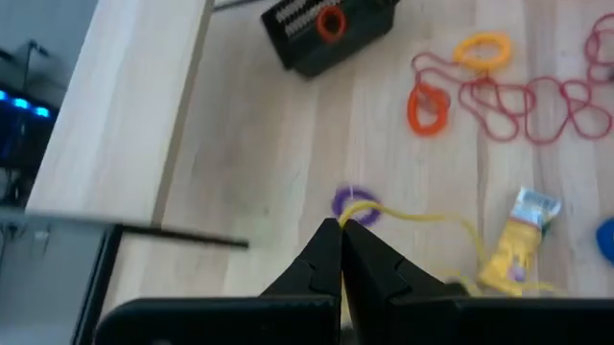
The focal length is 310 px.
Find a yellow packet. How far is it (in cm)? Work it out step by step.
Location: (504, 273)
Edges: (498, 289), (541, 195)
Size in pixels = sqrt((541 - 498)^2 + (289 - 195)^2) = 103 px
Physical size ≈ 9.4 cm
Distance = focal length * physical size / size in pixels = 310 * 9.4 / 103 = 28.3 cm
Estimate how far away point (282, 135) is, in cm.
42.2
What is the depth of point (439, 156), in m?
0.336
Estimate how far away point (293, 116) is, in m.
0.424
